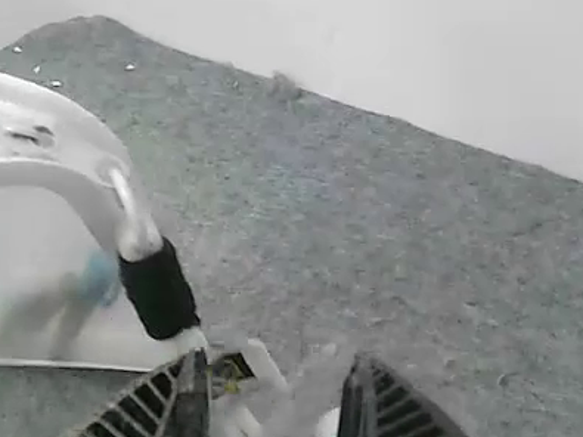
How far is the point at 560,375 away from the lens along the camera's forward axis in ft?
1.042

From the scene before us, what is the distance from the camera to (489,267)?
370 millimetres

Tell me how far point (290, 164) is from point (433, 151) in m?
0.096

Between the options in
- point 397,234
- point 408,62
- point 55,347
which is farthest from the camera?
point 408,62

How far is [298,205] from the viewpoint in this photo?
1.362 ft

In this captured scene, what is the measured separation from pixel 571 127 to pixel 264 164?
0.206 metres

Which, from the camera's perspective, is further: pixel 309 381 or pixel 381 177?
pixel 381 177

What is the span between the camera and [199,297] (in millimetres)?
364

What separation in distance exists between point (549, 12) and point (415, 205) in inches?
5.79

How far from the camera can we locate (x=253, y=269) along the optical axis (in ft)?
1.239

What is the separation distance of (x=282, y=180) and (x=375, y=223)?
0.072 m

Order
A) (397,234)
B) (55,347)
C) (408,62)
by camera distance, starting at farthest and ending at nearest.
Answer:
(408,62), (397,234), (55,347)

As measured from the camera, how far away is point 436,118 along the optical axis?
1.683 feet

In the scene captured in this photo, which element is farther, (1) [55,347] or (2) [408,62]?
(2) [408,62]

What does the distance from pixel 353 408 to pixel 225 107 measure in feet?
1.349

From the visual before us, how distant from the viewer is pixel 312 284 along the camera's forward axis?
36.7 cm

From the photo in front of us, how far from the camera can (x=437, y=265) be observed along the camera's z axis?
37.3 centimetres

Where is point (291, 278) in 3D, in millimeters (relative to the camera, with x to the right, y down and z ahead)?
(0, 34, 371)

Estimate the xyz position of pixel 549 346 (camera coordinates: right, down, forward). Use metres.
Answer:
(0.126, 0.062, 0.330)

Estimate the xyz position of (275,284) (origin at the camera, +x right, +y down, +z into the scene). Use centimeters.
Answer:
(-0.9, 3.7, 36.8)

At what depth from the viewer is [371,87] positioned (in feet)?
1.759

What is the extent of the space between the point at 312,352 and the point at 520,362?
0.100 m

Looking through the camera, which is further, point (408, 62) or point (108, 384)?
point (408, 62)
